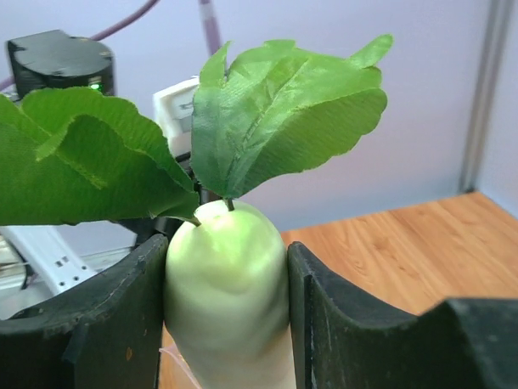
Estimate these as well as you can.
The z-distance from the camera to the white radish at column 225, row 279 is 0.11 meters.
